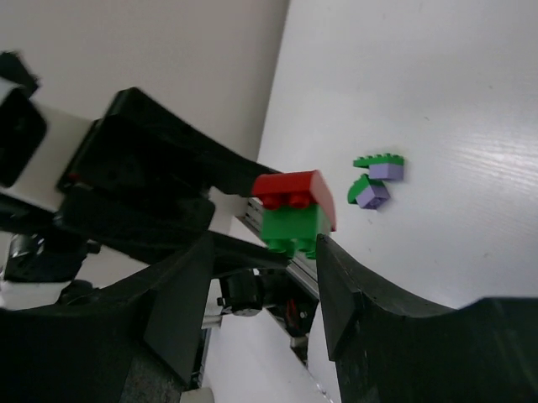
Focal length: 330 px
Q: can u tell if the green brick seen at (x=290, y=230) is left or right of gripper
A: For the green brick seen at (x=290, y=230), it's right.
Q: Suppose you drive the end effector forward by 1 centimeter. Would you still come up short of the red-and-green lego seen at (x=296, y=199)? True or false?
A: true
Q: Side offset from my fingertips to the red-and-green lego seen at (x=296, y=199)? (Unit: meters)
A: Looks like 0.016 meters right.
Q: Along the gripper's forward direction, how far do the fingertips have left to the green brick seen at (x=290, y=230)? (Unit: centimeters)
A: Roughly 1.8 centimeters ahead of the tips.
